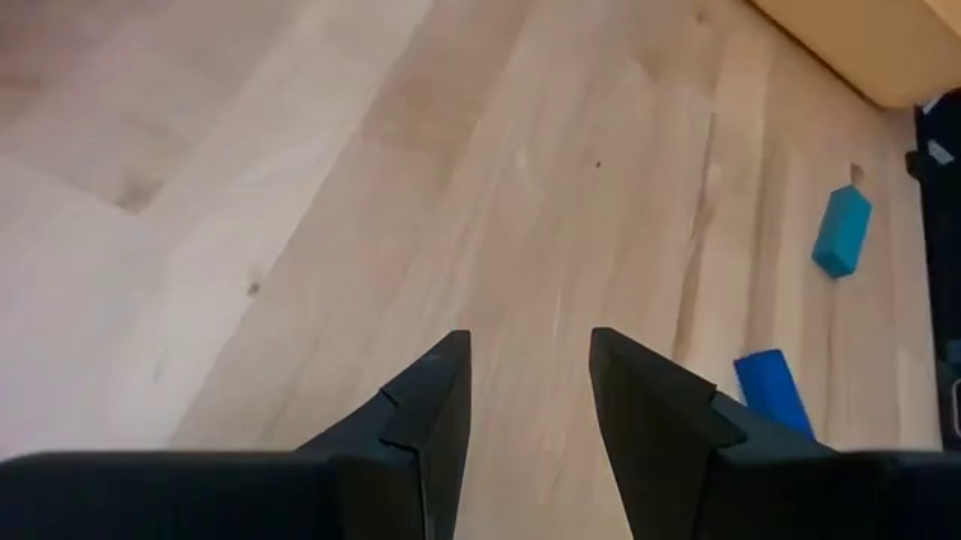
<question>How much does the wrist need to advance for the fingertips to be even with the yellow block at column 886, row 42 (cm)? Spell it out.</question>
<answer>thirty-one centimetres</answer>
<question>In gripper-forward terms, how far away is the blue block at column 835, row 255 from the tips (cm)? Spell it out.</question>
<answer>twenty centimetres</answer>
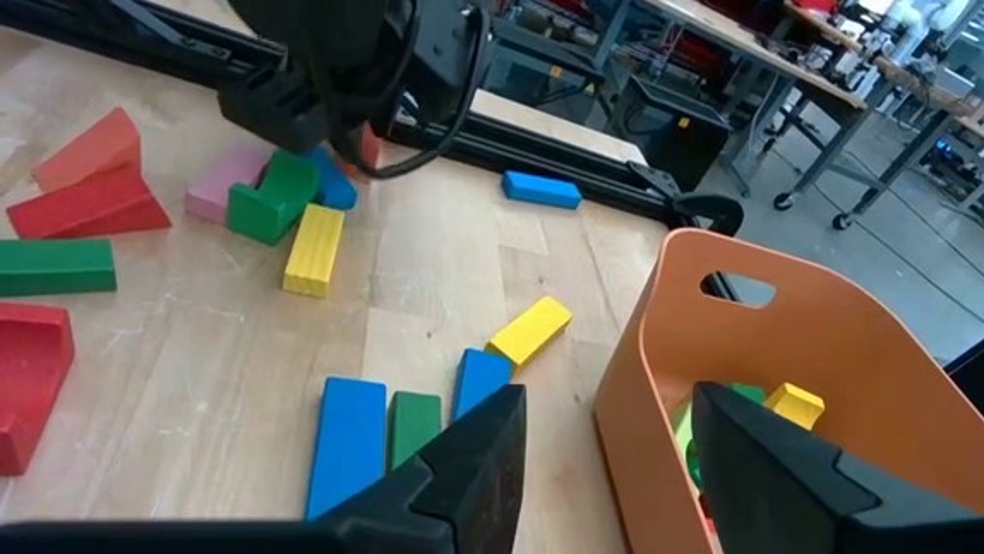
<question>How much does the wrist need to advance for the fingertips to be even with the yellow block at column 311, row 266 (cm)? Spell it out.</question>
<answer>twenty-one centimetres</answer>
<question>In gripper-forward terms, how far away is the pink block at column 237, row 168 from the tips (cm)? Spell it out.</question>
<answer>twenty-six centimetres</answer>
